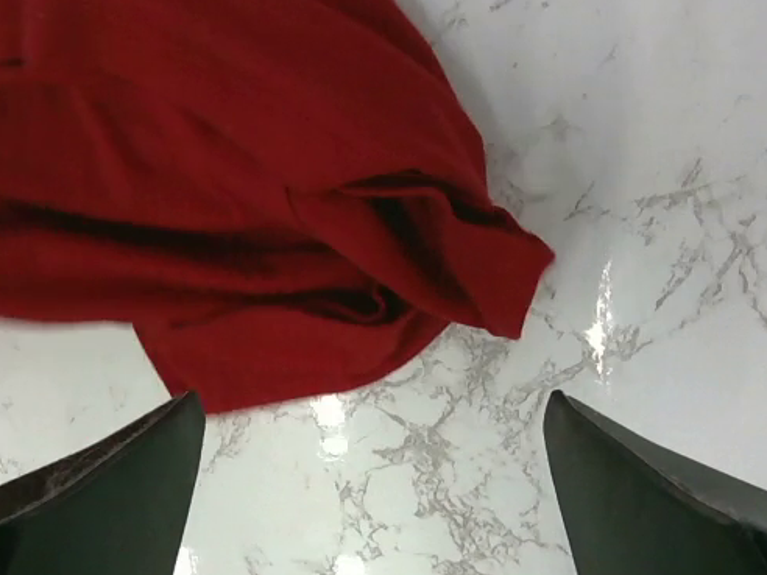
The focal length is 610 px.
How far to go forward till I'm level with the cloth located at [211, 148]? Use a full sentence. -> The cloth located at [211, 148] lies ahead of the gripper tips, along the gripper axis, by 0.104 meters.
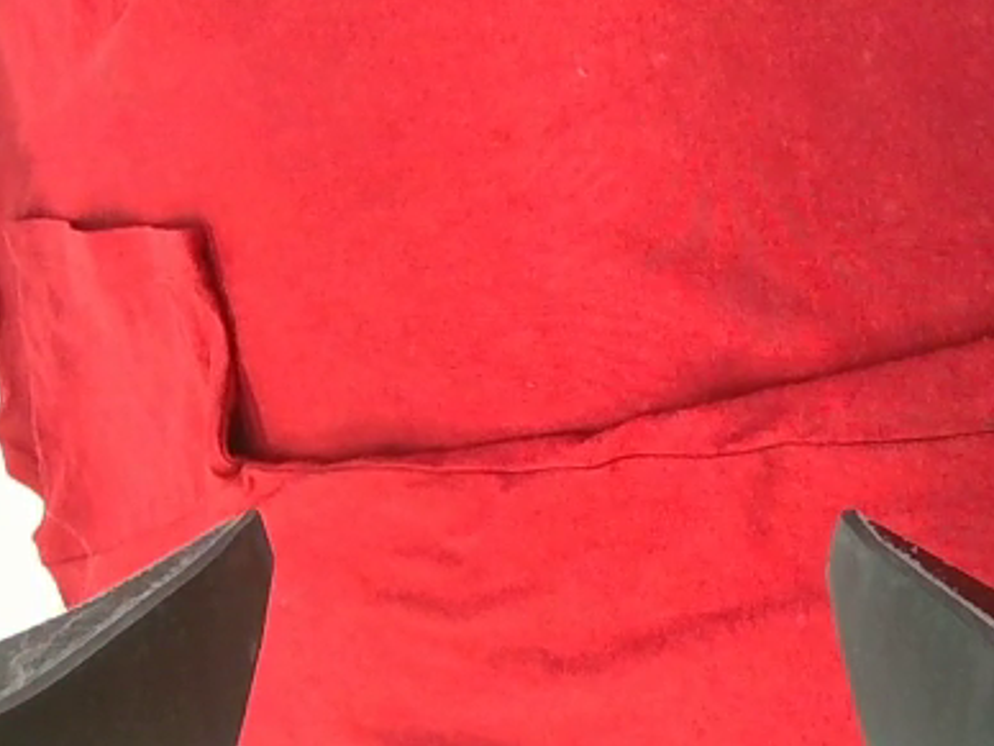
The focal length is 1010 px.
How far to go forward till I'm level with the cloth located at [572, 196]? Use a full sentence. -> The cloth located at [572, 196] lies ahead of the gripper tips, along the gripper axis, by 0.140 meters.
